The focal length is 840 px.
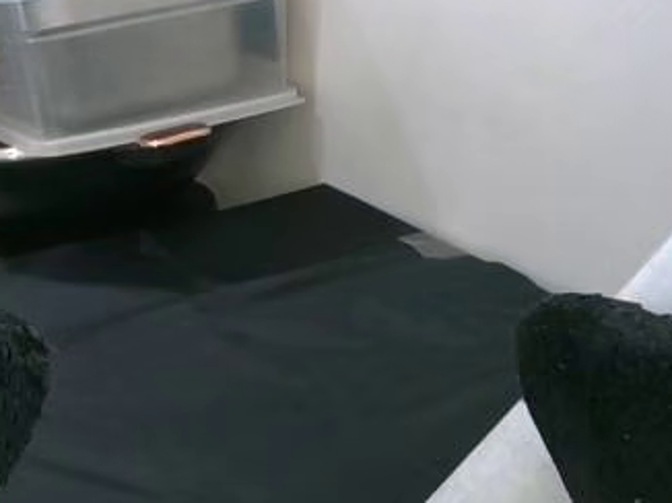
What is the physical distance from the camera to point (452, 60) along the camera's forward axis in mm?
674

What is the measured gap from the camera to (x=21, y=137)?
2.341 ft

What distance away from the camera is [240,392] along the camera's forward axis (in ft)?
1.69

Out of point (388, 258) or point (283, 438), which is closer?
point (283, 438)

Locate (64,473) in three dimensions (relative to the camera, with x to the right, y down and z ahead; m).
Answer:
(-0.147, 0.120, 0.437)

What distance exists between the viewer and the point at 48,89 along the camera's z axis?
66.1cm

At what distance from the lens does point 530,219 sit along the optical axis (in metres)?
0.66

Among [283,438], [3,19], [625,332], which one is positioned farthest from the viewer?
[3,19]

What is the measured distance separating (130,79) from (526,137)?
32.2 centimetres

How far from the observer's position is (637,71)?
1.845 feet

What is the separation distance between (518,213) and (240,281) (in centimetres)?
22.0

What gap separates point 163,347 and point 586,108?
13.00 inches

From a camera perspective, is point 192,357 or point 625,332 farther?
point 192,357

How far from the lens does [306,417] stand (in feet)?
1.61

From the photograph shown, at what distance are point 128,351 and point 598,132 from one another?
35.0cm

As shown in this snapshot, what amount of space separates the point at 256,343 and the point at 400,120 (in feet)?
0.87

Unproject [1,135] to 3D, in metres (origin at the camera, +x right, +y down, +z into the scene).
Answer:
(-0.305, -0.106, 0.731)

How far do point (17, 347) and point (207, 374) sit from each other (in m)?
0.45

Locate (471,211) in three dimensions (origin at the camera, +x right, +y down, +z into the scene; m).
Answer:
(0.106, -0.032, 0.707)

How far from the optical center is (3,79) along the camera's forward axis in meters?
0.71

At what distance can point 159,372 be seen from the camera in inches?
20.95

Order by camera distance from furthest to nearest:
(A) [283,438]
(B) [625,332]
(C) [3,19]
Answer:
(C) [3,19] > (A) [283,438] > (B) [625,332]

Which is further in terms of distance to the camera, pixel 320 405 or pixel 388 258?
pixel 388 258
